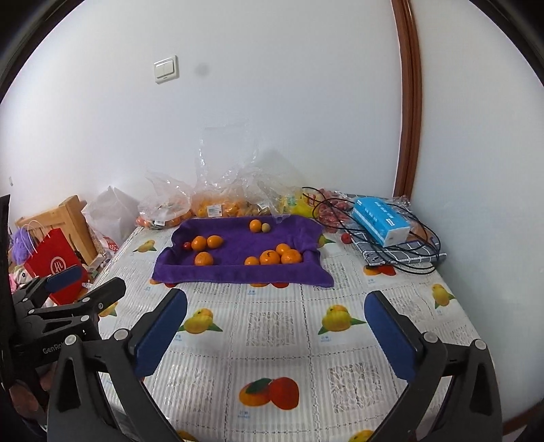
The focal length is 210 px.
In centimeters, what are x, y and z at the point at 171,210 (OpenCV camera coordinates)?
(-31.3, -6.1, 57.0)

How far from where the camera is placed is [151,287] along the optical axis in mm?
406

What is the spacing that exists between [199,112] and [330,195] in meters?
0.517

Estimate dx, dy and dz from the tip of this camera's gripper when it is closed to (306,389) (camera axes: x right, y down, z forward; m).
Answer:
(0.041, 0.187, 0.102)

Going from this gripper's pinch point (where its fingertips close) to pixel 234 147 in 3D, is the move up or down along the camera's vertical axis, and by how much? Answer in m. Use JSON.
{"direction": "up", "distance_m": 0.267}

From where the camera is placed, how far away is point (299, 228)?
21.42 inches

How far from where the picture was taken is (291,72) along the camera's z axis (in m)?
0.503

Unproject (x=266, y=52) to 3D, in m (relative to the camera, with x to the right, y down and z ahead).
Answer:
(-0.030, -0.544, 0.463)

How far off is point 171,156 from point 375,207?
68.4cm

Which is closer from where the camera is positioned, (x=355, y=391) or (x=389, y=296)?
(x=355, y=391)

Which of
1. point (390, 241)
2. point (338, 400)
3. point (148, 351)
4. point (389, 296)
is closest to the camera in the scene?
point (148, 351)

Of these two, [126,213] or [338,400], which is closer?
[338,400]

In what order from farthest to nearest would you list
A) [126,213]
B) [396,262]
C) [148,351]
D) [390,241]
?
[126,213] > [390,241] > [396,262] > [148,351]

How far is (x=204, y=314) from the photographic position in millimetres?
353

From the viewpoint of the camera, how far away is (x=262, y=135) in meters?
0.622

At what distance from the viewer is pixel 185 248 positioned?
1.657 feet

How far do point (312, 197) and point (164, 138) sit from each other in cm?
56.0

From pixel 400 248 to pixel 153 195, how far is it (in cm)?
71.8

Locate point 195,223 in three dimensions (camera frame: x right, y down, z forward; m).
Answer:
(-0.236, -0.022, 0.580)

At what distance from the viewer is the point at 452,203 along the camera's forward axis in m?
0.426

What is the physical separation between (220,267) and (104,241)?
682 mm

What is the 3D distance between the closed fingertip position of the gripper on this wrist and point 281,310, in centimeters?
25.6

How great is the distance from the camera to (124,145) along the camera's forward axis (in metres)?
0.602

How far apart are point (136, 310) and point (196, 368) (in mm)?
197

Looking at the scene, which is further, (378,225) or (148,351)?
(378,225)

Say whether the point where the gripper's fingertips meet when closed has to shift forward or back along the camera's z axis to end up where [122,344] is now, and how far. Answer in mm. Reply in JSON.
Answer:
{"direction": "back", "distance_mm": 72}

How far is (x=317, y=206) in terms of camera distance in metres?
0.625
